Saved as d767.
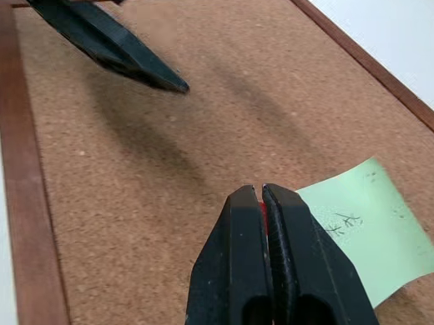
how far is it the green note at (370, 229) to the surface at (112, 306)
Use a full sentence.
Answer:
Taking depth into account, the green note at (370, 229) and the surface at (112, 306) are 11.5 cm apart.
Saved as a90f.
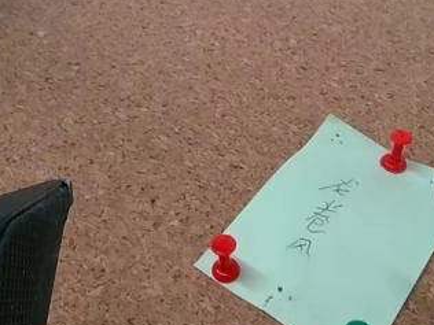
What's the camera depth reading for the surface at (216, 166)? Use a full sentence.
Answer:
The surface at (216, 166) lies at roughly 17.3 cm from the camera.
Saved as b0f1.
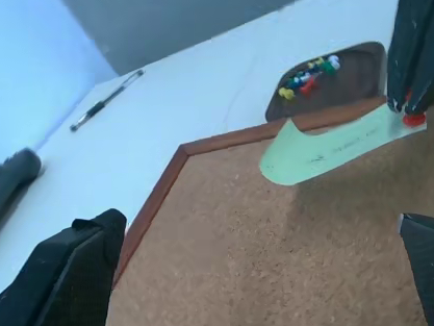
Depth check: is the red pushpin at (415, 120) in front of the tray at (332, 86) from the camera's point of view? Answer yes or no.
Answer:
Yes
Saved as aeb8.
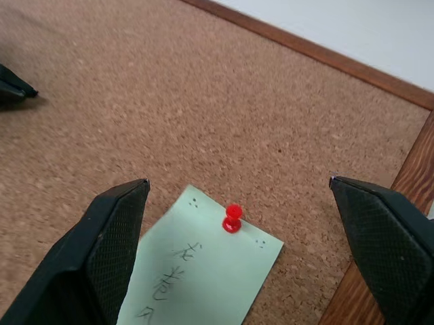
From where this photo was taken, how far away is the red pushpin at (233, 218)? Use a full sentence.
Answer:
The camera sees the red pushpin at (233, 218) at a depth of 10.8 cm.
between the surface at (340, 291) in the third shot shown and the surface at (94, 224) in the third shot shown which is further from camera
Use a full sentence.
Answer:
Out of the surface at (340, 291) in the third shot shown and the surface at (94, 224) in the third shot shown, the one further from the camera is the surface at (340, 291) in the third shot shown.
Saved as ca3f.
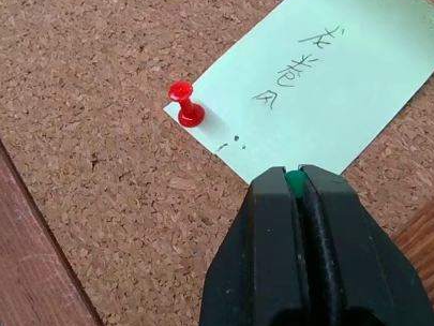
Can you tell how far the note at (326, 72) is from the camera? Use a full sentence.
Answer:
In camera coordinates, the note at (326, 72) has a depth of 12.1 cm.
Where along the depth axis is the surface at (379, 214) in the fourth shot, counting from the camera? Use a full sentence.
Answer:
The distance from the camera to the surface at (379, 214) in the fourth shot is 7.3 cm.
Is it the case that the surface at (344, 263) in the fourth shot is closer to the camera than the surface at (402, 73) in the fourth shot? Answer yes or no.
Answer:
Yes
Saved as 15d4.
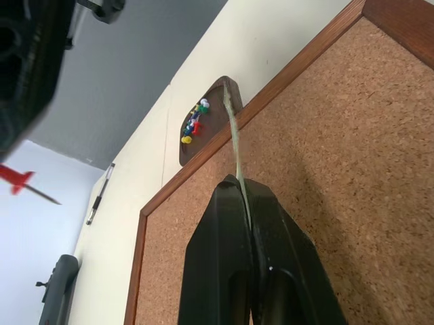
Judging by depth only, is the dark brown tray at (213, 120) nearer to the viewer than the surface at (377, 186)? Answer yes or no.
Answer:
No
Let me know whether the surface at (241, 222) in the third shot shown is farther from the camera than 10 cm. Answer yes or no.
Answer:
Yes
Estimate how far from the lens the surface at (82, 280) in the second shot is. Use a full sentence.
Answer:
From the lens, the surface at (82, 280) in the second shot is about 14.2 cm away.
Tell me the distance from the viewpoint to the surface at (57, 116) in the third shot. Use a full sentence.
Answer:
From where the picture was taken, the surface at (57, 116) in the third shot is about 73.4 cm away.
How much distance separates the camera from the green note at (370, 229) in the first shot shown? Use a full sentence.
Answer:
Judging by eye, the green note at (370, 229) in the first shot shown is 14.0 cm from the camera.
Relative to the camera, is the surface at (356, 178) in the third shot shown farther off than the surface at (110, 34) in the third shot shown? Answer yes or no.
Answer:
No
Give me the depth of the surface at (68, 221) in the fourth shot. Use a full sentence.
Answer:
Judging by eye, the surface at (68, 221) in the fourth shot is 11.6 cm from the camera.
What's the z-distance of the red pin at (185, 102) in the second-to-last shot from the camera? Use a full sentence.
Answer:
The red pin at (185, 102) in the second-to-last shot lies at roughly 11.1 cm from the camera.
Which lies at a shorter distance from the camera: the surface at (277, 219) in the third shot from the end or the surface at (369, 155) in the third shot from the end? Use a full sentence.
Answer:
Of the surface at (277, 219) in the third shot from the end and the surface at (369, 155) in the third shot from the end, the one in front from the camera's view is the surface at (277, 219) in the third shot from the end.
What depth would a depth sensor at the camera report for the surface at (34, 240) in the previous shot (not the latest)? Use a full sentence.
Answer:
The surface at (34, 240) in the previous shot (not the latest) is at a depth of 10.7 cm.
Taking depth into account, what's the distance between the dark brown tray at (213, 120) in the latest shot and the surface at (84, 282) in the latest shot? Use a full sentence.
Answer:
The dark brown tray at (213, 120) in the latest shot and the surface at (84, 282) in the latest shot are 36.2 cm apart.
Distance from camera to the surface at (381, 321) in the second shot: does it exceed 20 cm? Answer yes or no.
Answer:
No
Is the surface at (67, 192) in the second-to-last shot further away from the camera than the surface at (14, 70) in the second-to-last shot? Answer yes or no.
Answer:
No
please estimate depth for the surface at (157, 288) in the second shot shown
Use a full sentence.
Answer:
Relative to the camera, the surface at (157, 288) in the second shot shown sits at a depth of 14.1 cm.
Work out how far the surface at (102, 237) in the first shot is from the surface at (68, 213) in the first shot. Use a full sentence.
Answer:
The distance of the surface at (102, 237) in the first shot from the surface at (68, 213) in the first shot is about 2.2 cm.
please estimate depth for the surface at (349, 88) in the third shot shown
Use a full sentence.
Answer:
The surface at (349, 88) in the third shot shown appears at a camera distance of 29.2 cm.
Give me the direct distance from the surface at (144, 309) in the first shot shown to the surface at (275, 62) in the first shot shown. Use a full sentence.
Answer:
The distance from the surface at (144, 309) in the first shot shown to the surface at (275, 62) in the first shot shown is 20.6 cm.
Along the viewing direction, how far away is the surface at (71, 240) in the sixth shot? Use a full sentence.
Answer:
Looking through the camera, the surface at (71, 240) in the sixth shot is about 61.4 cm away.
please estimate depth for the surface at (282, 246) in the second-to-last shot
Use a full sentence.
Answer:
The distance from the camera to the surface at (282, 246) in the second-to-last shot is 6.9 cm.
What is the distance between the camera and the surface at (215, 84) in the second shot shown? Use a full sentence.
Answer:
The distance between the lens and the surface at (215, 84) in the second shot shown is 20.3 cm.
